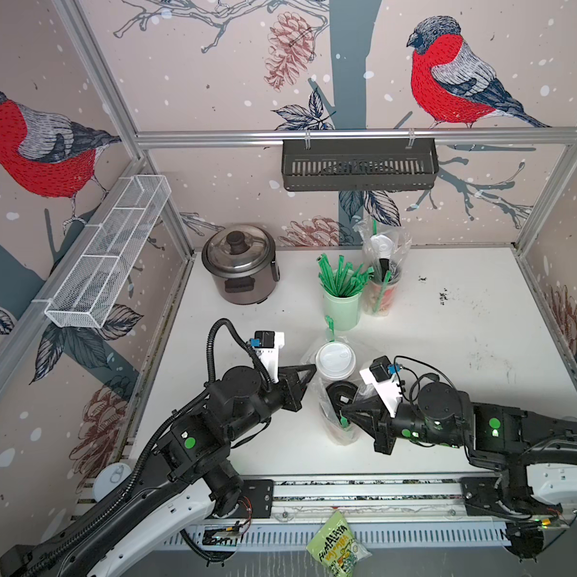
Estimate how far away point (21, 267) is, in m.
0.644
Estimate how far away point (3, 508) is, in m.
0.595
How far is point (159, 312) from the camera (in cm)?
113.8
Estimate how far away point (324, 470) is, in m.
0.796
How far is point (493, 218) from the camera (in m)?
1.197
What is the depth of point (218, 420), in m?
0.529
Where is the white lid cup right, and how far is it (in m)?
(383, 244), 0.996 m
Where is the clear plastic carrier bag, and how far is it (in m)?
(385, 245), 0.992 m
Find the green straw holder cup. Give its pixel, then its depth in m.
(346, 309), 0.964 m
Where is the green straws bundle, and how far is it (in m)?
(344, 281), 0.980 m
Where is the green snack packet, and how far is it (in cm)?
(334, 542), 69.5 cm
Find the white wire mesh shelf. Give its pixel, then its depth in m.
(138, 198), 0.931 m
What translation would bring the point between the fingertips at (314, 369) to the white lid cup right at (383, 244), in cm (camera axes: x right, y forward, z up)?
17.9, 29.0, 27.9
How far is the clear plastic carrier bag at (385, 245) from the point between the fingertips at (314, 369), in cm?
43.7
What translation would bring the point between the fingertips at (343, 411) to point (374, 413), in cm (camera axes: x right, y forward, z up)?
5.1, -5.5, 1.8
